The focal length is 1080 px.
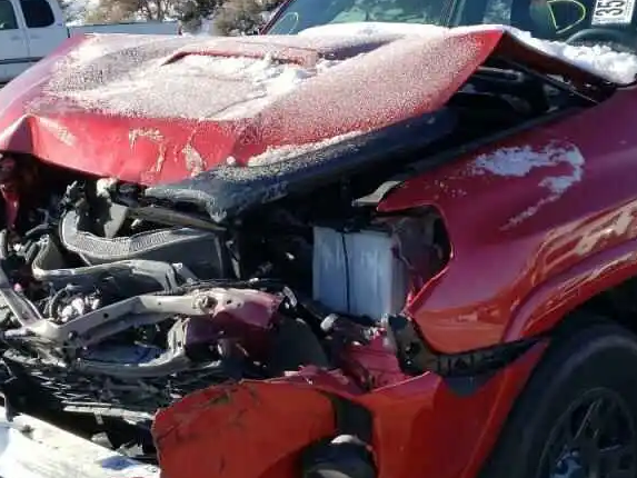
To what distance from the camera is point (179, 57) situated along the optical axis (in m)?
3.51

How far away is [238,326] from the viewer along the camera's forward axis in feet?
8.37

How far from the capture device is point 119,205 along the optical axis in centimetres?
320

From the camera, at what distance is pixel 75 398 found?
9.52 feet

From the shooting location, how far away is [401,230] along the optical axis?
8.29 feet

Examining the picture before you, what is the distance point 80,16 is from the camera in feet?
115

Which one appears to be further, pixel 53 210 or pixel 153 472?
pixel 53 210

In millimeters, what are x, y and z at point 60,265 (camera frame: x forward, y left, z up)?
(3316, 769, -79)

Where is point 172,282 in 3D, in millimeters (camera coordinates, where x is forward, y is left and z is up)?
(2812, 371, -113)

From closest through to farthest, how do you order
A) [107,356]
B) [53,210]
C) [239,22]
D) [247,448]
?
1. [247,448]
2. [107,356]
3. [53,210]
4. [239,22]

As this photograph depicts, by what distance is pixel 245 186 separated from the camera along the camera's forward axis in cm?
242

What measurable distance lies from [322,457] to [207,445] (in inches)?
10.6

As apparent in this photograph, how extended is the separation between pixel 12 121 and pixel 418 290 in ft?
5.04

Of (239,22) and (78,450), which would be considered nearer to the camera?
(78,450)

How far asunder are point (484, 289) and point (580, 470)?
741mm

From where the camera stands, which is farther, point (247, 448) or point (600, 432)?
point (600, 432)

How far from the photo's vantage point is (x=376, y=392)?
2382mm

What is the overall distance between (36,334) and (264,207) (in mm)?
667

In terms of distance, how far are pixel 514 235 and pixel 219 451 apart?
2.80 ft

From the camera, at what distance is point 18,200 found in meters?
3.66

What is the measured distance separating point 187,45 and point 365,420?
172cm

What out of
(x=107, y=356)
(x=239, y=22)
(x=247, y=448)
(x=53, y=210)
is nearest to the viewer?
(x=247, y=448)

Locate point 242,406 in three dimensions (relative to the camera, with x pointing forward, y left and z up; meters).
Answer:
(2.29, 0.16, -0.35)
